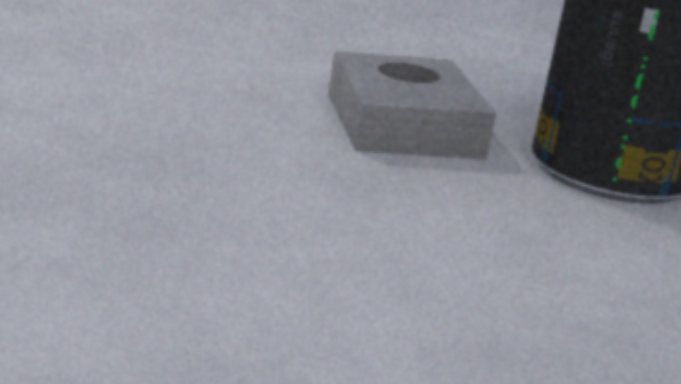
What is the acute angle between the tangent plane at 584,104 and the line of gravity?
Around 0 deg.
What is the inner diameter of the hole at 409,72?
Around 2.8 cm.
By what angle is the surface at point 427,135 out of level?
Around 90 deg.
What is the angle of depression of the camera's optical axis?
Around 23 deg.
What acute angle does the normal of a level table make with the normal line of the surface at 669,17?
Around 90 deg.
